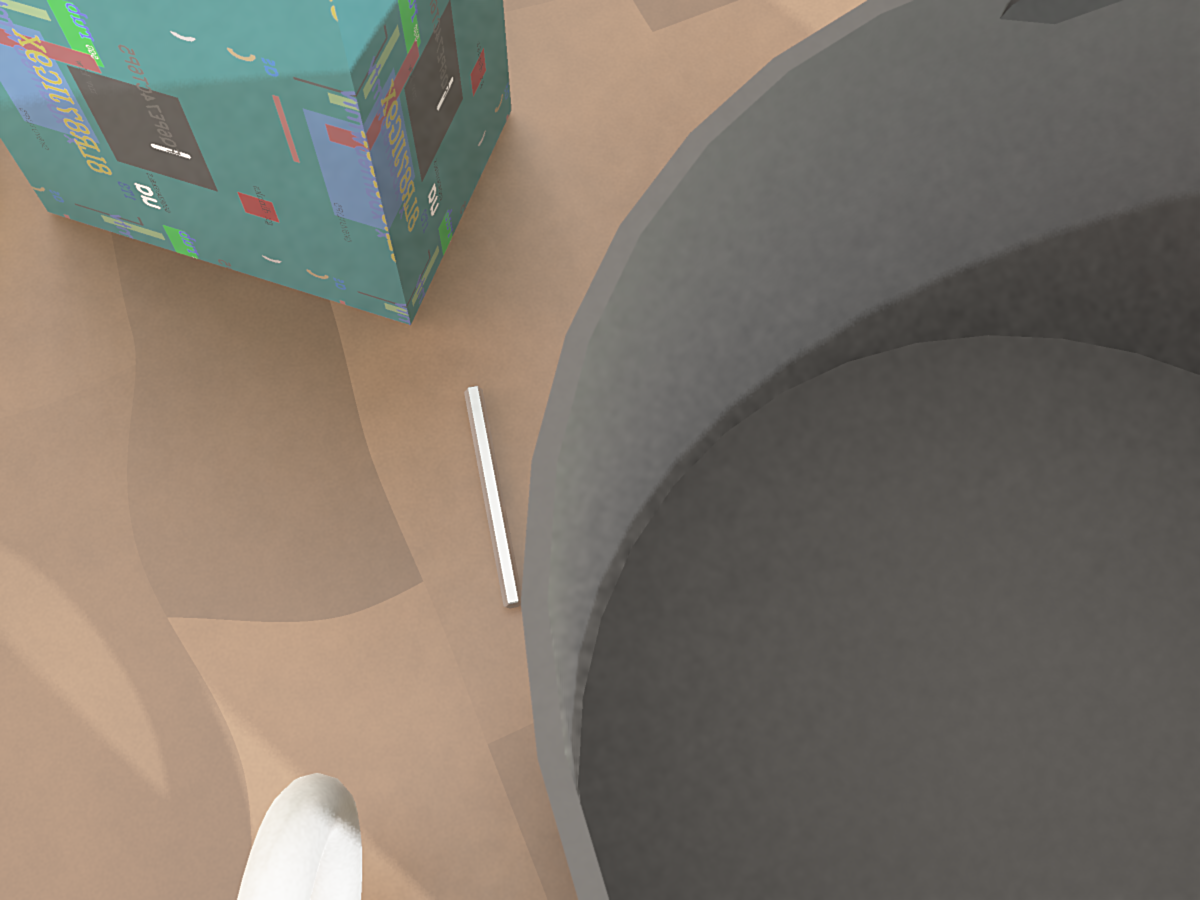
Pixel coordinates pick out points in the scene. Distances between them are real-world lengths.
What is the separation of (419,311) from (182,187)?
5.7 centimetres

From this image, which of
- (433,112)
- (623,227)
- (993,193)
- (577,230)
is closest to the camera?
(623,227)

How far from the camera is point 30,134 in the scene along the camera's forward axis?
0.272 metres

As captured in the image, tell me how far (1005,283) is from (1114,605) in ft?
0.227

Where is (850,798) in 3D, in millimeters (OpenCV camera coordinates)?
(47, 66, 246)

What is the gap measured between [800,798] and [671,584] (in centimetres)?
4.8

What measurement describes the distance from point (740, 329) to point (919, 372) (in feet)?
0.211

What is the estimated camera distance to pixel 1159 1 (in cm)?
19.9

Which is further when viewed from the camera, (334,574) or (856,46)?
(334,574)

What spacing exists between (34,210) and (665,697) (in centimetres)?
18.5

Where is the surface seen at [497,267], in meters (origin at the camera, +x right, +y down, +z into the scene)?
(-0.024, -0.042, 0.299)

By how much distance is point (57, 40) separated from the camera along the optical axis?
0.237 m

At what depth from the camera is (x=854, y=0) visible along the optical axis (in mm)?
333

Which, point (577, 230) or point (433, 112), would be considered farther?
point (577, 230)

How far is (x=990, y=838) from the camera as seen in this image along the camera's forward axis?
0.798 ft

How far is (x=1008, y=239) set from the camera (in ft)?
0.834

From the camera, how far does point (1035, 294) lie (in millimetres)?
273

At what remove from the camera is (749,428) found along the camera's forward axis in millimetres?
278

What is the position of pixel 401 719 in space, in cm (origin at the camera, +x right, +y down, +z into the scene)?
(-3.9, 5.3, 25.5)

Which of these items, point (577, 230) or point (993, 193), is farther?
point (577, 230)

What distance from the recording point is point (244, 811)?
9.75 inches

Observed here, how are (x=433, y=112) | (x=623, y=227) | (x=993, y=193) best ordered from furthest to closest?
(x=433, y=112) > (x=993, y=193) > (x=623, y=227)
